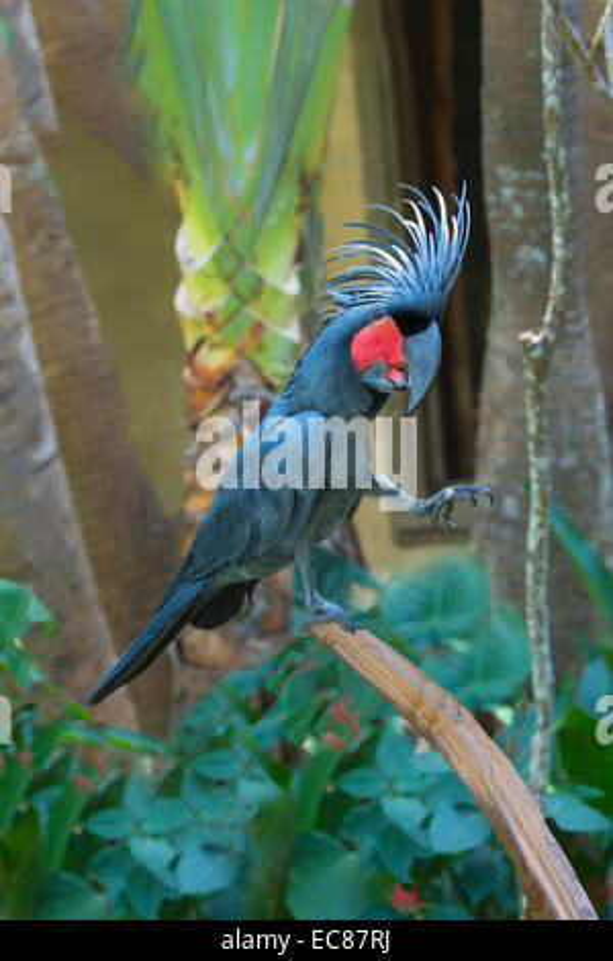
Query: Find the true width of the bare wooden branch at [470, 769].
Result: approx. 0.04 m
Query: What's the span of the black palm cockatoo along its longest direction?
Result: approx. 0.54 m
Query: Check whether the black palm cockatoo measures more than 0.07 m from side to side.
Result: yep
